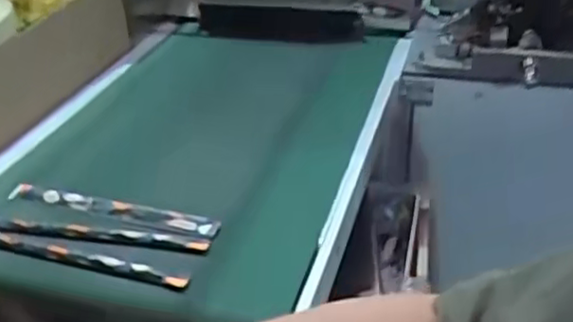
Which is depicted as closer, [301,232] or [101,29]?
[101,29]

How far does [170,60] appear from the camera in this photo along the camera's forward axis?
1121mm

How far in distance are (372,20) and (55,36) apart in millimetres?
501

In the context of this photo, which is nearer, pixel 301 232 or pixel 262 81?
pixel 262 81

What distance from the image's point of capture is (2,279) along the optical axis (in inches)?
23.55

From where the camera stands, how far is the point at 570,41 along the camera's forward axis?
99.2cm

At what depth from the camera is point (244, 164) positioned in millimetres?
1398

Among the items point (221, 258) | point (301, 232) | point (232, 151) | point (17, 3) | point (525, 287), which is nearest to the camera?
point (525, 287)

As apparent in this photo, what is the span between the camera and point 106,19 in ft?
3.403

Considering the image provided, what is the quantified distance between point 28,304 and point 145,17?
699 millimetres

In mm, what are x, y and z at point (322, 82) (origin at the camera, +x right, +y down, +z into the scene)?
(63, -140, 1237)

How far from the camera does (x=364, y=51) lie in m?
1.157

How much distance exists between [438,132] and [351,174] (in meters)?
0.186

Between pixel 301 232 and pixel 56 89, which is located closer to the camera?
pixel 56 89

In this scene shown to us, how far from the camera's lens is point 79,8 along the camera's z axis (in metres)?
0.999

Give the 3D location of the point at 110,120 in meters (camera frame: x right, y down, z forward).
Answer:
(-0.312, -0.072, 1.178)

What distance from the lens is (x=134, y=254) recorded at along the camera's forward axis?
616mm

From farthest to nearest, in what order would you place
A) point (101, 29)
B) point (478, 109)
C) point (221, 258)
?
point (101, 29), point (478, 109), point (221, 258)

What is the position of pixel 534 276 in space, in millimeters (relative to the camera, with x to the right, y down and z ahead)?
(118, 55, 336)

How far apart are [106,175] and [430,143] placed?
26.69 inches

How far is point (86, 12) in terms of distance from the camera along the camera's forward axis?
101.3 cm

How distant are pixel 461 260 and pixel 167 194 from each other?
66.9 cm

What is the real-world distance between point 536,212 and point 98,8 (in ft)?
2.259
